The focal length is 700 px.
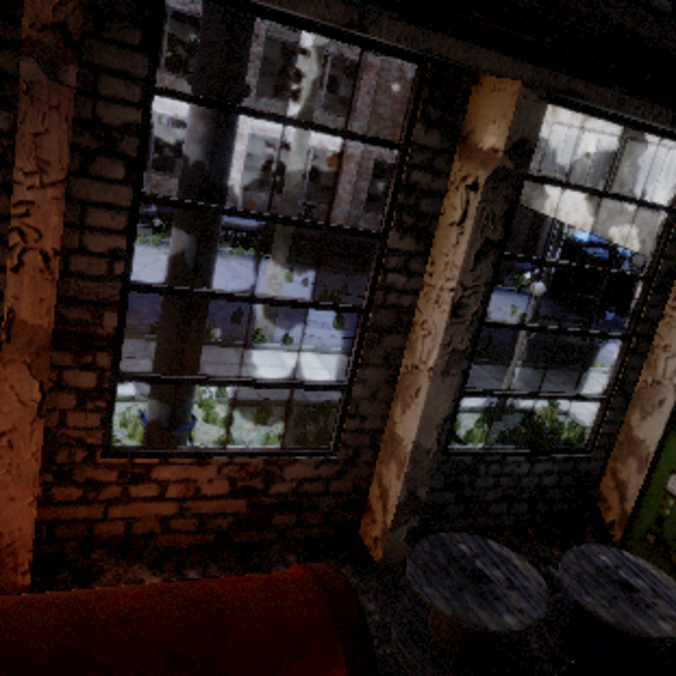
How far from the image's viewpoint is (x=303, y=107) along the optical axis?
53.1 ft

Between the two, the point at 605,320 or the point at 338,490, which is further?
the point at 605,320

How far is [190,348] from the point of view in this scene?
30.4ft

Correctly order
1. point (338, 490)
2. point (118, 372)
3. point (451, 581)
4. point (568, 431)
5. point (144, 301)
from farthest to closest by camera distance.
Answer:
1. point (144, 301)
2. point (568, 431)
3. point (338, 490)
4. point (118, 372)
5. point (451, 581)

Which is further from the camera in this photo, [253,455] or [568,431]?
[568,431]

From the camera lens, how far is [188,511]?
9.00 meters

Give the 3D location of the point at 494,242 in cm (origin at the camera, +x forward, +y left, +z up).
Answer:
(797, -185, 112)

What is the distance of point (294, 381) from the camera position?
8.86 meters

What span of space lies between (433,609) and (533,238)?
25.7 m

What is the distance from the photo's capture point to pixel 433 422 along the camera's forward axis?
869 centimetres

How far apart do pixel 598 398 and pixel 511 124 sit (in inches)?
206

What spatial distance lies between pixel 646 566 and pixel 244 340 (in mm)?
11737

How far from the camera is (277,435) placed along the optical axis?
13100mm

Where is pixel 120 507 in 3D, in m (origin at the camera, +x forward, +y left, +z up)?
(8.68, 2.53, -2.02)

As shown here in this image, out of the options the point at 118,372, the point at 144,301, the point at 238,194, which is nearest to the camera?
the point at 118,372

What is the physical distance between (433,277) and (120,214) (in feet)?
11.8

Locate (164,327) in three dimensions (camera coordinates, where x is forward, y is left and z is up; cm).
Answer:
(917, 215, 14)

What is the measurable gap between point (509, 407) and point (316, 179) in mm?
21051

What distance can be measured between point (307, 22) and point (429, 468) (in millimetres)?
5434

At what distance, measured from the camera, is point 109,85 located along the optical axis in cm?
692

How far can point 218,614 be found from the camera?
17.2ft

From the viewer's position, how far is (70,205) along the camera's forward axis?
723 cm

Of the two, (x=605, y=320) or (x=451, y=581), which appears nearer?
(x=451, y=581)
